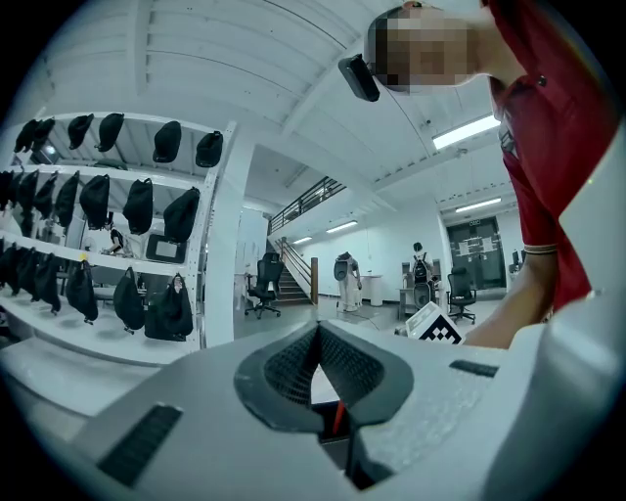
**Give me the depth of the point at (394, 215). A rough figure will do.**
Looks like 141 in.

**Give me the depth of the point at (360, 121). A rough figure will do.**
Looks like 60 in.

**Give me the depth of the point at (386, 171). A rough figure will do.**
Looks like 96 in.

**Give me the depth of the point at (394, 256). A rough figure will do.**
Looks like 137 in.

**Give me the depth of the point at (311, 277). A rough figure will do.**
Looks like 162 in.

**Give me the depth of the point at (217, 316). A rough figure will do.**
Looks like 39 in.

